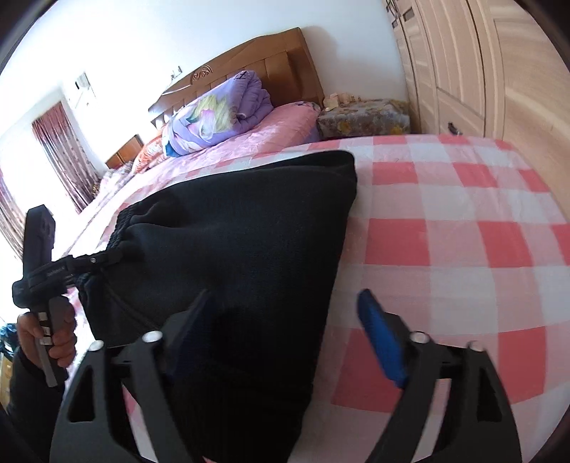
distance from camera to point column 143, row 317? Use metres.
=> I'd estimate 0.130 m.
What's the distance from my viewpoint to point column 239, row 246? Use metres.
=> Around 0.152 m.
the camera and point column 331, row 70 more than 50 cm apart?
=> Yes.
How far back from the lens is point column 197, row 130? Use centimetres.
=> Roughly 108.9 cm from the viewpoint.
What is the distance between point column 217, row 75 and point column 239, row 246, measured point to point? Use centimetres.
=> approx 182.6 cm
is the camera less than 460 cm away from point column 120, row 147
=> Yes.
